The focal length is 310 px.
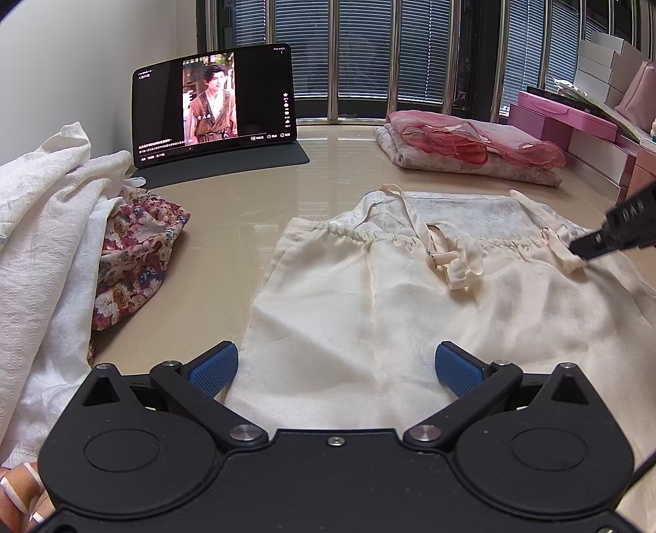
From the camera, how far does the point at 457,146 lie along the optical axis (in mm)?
357

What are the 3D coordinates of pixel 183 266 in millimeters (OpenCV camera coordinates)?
(-119, -3, 218)

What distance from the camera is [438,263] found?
0.21 metres

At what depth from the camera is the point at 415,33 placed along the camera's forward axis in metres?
0.56

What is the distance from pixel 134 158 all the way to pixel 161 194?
0.18 m

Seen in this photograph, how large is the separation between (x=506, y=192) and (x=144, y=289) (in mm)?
411

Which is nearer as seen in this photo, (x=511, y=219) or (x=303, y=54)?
(x=511, y=219)

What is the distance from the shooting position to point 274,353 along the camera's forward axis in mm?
156

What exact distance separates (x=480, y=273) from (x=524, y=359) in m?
0.07

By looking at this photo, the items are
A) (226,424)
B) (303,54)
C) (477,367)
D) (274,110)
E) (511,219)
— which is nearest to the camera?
(226,424)

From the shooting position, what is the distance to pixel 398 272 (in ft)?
0.65

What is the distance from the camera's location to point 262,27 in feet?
1.69

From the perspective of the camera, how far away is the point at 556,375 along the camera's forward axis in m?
0.07

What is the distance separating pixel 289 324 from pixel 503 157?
1.248 ft

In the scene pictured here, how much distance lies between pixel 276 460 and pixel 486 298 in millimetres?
170

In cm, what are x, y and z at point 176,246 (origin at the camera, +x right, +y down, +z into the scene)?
(-13.9, -2.0, 24.0)

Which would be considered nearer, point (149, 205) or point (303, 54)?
point (149, 205)

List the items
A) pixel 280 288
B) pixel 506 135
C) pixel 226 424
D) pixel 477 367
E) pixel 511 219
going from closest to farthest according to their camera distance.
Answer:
pixel 226 424
pixel 477 367
pixel 280 288
pixel 511 219
pixel 506 135

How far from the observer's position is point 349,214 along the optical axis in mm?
270

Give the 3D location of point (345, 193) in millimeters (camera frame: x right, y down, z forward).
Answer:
(9, -81, 322)

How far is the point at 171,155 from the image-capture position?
1.431 feet

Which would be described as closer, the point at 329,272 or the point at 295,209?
the point at 329,272

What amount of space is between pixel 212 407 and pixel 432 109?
79.5 cm
